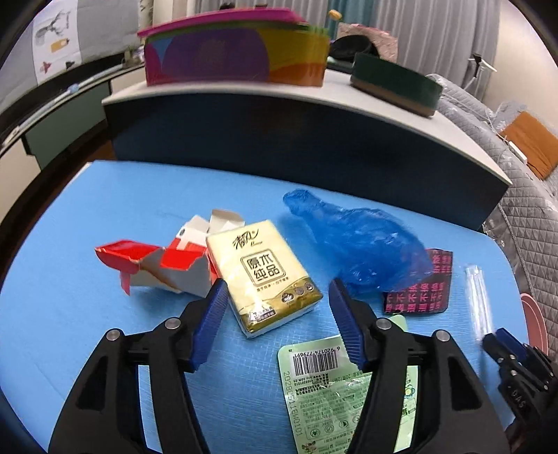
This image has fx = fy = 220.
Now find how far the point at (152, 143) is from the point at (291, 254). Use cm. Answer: approx. 22.9 cm
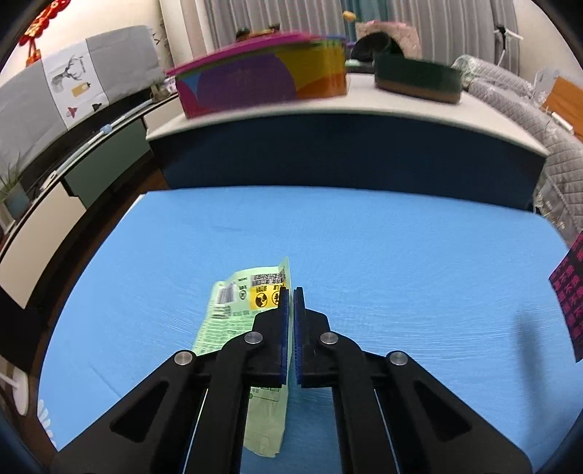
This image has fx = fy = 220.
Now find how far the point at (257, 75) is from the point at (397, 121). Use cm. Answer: approx. 16.9 cm
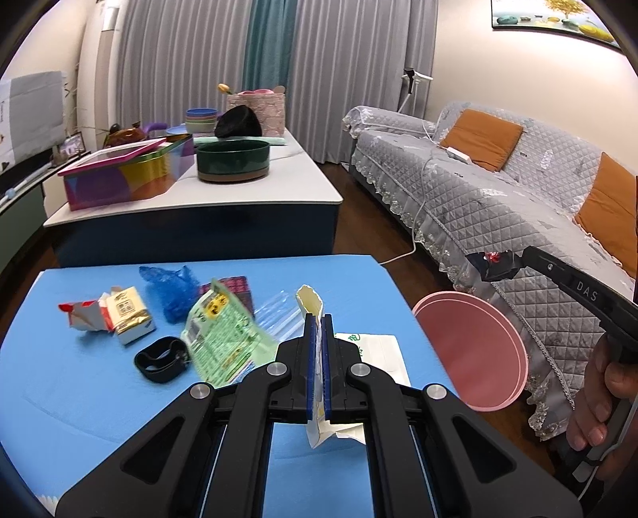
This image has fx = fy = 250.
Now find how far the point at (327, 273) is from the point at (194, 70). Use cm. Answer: approx. 212.9 cm
